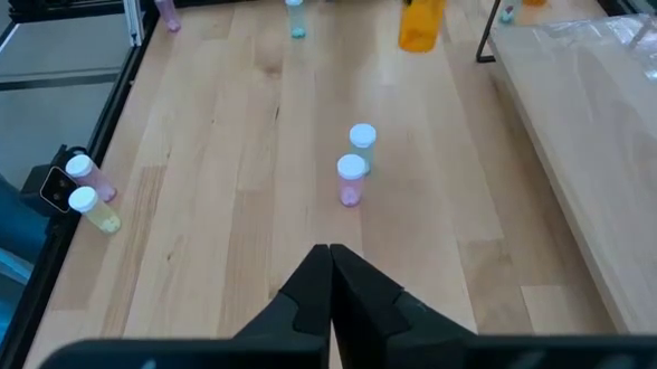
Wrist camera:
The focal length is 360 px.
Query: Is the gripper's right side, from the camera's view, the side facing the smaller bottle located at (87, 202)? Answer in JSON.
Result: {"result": "no"}
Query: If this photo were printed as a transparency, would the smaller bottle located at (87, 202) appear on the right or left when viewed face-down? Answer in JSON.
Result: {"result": "right"}
